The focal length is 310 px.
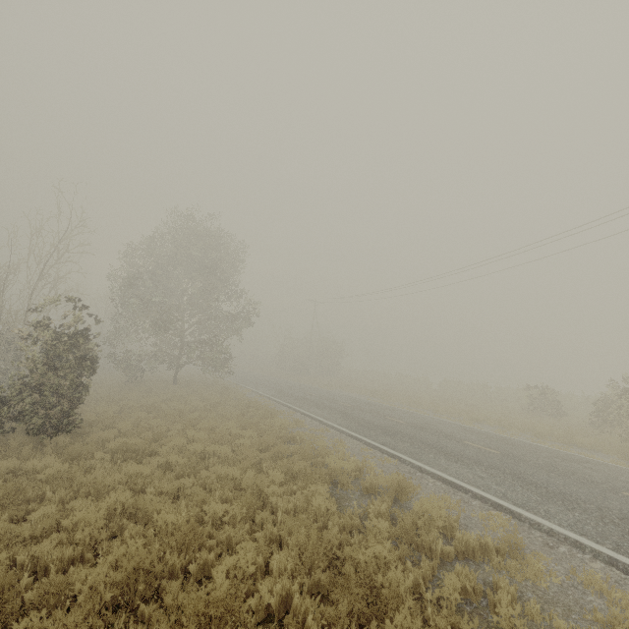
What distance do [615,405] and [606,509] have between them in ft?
42.9

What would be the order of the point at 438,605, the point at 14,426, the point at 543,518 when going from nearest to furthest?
the point at 438,605, the point at 543,518, the point at 14,426

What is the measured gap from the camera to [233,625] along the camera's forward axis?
13.5 ft

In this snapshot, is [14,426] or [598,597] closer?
[598,597]

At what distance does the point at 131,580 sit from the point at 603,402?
2247 centimetres

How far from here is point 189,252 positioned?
23109mm

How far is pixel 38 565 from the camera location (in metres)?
4.88

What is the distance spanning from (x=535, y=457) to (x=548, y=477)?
2.19 metres

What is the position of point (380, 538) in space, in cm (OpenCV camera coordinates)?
(116, 391, 550)

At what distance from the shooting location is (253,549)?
215 inches

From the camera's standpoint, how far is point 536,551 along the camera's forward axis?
239 inches

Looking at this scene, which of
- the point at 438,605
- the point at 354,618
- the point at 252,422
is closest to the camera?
the point at 354,618

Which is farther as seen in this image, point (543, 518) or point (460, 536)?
point (543, 518)

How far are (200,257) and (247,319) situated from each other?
6.07 m

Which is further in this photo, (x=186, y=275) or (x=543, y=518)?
(x=186, y=275)

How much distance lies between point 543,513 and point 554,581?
8.08 feet

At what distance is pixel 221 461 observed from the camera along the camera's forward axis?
9648 millimetres

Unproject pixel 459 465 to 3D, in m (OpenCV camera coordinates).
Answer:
(4.69, 4.88, 10.18)

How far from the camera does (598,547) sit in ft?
19.8

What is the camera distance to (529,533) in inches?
264

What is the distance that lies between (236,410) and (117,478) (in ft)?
33.9

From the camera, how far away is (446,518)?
253 inches

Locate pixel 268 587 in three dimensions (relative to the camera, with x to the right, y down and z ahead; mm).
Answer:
(-664, 3960, 4566)
